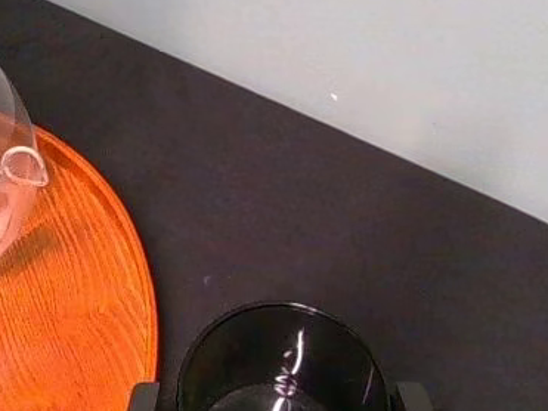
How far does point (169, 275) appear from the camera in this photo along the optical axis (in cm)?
27.2

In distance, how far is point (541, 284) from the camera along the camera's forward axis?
28.3 cm

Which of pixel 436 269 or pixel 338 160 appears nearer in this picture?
pixel 436 269

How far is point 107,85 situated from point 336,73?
0.481 feet

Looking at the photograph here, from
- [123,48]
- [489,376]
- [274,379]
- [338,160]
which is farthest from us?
[123,48]

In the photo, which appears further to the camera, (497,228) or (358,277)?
(497,228)

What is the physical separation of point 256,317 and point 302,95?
20.5cm

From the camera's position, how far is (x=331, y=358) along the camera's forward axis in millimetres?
198

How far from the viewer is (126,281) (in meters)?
0.26

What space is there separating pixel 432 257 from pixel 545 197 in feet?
0.25

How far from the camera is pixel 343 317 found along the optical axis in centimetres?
26.2

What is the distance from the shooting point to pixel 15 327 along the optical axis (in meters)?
0.24

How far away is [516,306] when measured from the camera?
273 millimetres

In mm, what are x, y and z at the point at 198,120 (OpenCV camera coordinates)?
(-46, -51, 353)

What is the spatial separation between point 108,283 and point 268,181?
105mm

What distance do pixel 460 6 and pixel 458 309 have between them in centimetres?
14.2

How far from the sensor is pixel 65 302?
0.825 feet

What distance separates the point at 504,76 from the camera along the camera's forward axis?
0.940ft

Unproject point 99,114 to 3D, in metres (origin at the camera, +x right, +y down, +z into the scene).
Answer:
(-0.106, -0.055, 0.352)

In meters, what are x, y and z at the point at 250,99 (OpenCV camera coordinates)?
(-0.015, -0.067, 0.371)

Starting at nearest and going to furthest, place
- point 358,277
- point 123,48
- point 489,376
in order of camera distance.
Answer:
point 489,376, point 358,277, point 123,48

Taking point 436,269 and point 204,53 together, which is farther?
point 204,53

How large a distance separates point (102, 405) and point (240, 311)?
7.7 cm
